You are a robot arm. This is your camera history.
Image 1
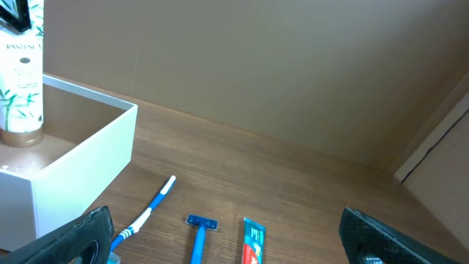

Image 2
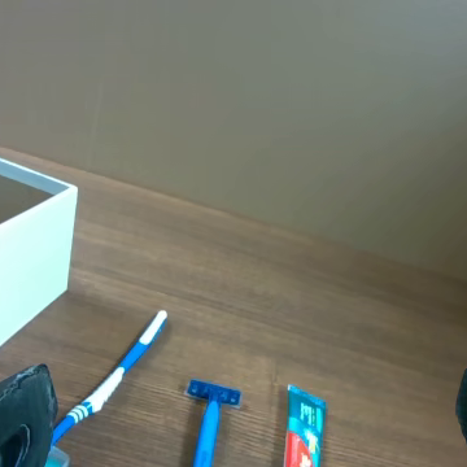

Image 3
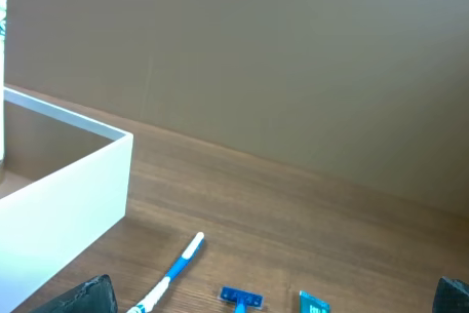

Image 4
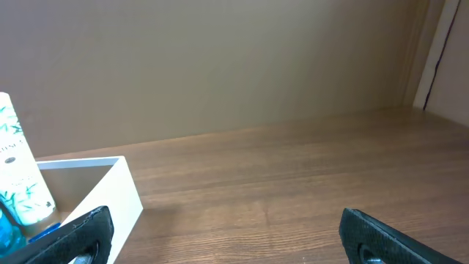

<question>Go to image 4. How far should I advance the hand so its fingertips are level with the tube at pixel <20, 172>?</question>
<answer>Roughly 19.9 cm ahead of the tips.</answer>
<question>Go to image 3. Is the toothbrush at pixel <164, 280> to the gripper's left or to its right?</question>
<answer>Left!</answer>
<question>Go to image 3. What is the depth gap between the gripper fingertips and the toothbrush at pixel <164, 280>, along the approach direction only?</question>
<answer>Roughly 16.0 cm.</answer>
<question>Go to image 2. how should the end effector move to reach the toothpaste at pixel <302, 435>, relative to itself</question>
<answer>The move is 2.5 cm to the right, 18.4 cm down and 14.0 cm forward.</answer>
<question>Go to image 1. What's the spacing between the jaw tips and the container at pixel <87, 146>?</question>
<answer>The container at pixel <87, 146> is 20.7 cm away.</answer>
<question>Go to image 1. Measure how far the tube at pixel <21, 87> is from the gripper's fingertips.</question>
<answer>My estimate: 36.8 cm.</answer>
